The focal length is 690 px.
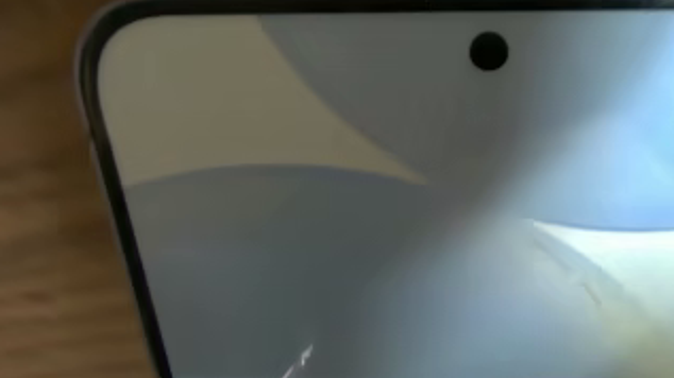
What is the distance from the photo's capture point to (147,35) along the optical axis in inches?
2.70

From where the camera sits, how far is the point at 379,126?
6.6 cm

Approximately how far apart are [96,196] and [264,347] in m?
0.051

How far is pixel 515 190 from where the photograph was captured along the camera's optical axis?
0.215ft

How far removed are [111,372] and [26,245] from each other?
0.088 feet

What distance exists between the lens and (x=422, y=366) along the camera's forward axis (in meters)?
0.074

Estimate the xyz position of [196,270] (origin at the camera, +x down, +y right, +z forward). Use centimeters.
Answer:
(0.9, -1.4, 7.6)

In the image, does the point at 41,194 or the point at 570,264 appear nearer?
the point at 570,264

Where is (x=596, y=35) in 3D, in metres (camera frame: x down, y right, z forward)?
(-0.014, 0.023, 0.060)

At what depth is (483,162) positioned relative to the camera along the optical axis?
6.5 centimetres

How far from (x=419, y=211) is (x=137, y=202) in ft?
0.094

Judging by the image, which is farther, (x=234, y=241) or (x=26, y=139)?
(x=26, y=139)

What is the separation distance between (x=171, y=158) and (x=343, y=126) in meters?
0.017

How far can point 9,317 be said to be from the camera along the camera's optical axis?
12.8cm

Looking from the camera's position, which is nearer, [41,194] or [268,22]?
[268,22]

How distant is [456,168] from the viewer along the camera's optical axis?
6.6cm

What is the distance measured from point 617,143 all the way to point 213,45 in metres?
0.038

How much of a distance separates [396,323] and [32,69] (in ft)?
0.224

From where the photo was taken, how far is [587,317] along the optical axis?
2.70 inches

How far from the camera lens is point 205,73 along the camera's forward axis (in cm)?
6.8

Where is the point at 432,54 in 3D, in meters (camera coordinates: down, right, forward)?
(-0.012, 0.009, 0.063)
